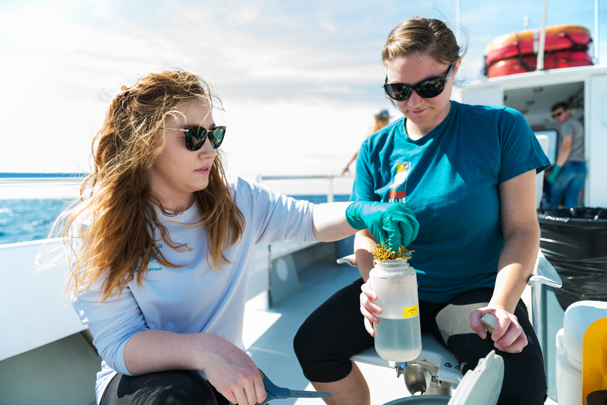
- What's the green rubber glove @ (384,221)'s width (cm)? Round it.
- 8 cm
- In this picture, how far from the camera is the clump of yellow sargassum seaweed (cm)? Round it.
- 76 cm
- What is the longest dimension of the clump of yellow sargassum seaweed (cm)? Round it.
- 8 cm
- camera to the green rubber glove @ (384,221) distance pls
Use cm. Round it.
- 84 cm
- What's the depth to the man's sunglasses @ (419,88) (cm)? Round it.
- 94 cm
